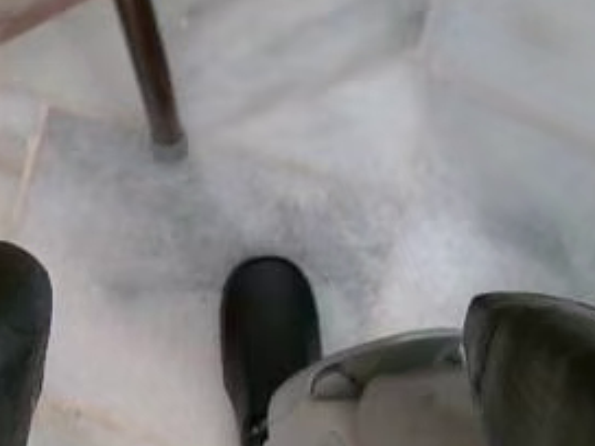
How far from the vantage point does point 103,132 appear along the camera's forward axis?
2.055ft

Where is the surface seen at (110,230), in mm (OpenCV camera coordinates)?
(-135, 6, 628)

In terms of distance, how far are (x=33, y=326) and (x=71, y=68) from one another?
55.9cm

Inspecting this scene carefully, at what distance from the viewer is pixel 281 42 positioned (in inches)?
25.19

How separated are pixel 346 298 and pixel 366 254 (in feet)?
0.11

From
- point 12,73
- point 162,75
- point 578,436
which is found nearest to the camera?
point 578,436

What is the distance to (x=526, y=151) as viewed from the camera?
0.66 metres

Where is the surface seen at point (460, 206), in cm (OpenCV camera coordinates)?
(11.5, -1.1, 65.4)

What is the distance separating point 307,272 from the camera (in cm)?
64.3

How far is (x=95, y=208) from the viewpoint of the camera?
2.055 feet

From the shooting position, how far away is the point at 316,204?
0.64m

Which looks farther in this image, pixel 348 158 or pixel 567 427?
pixel 348 158

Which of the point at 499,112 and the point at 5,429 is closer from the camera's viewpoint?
the point at 5,429

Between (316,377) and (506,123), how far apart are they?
14.45 inches

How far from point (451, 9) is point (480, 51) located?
36 mm

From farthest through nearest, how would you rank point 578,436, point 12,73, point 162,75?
point 12,73 > point 162,75 > point 578,436

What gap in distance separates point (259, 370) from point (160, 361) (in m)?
0.08

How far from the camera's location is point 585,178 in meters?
0.66

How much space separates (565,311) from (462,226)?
0.57 meters

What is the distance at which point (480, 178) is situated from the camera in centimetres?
65.6

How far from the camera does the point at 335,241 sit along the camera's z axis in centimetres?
64.5

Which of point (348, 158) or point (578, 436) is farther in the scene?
point (348, 158)

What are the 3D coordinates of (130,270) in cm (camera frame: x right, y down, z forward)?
(-12.1, 3.4, 63.0)
